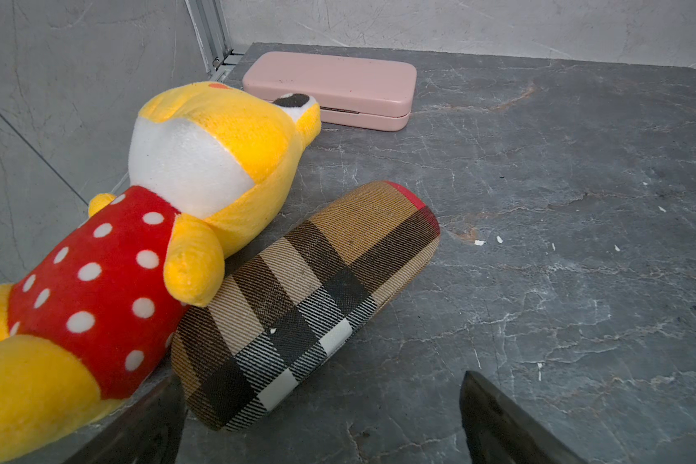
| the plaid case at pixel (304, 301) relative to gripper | left 0.8 cm / up 0.3 cm / forward 4.2 cm |
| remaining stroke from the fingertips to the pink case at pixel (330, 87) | 21.2 cm |
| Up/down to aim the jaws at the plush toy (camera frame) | up |
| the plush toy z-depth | 11.5 cm |
